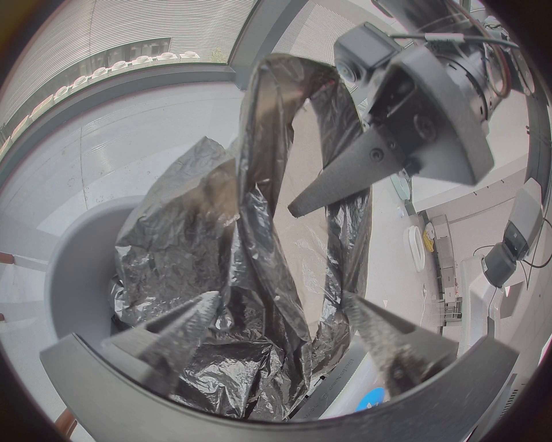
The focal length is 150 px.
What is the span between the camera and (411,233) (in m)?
1.149

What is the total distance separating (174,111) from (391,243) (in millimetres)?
1347

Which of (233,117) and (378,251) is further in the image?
(378,251)

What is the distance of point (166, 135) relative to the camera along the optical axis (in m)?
0.336

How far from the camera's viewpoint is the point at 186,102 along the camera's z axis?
1.285 ft

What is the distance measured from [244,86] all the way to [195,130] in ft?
1.240

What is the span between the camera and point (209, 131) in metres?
0.411

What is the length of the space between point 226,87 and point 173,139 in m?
0.401

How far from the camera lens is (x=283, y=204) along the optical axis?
1.506 feet

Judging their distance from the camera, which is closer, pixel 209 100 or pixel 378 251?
pixel 209 100

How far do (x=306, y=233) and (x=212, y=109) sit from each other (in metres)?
0.559

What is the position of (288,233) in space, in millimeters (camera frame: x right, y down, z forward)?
(38, 37, 451)

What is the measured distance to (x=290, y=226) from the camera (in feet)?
1.518

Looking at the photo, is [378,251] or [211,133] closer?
[211,133]

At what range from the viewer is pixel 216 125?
430 millimetres

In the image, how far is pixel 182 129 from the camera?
36.5 cm

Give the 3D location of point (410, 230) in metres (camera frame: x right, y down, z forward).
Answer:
(1.352, 0.092, 1.178)

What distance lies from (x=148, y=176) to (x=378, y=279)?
1.038 metres

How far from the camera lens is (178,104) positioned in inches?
14.77

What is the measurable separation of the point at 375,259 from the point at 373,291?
169mm

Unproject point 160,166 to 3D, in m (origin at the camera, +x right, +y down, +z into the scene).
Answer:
(-0.297, -0.141, 0.314)
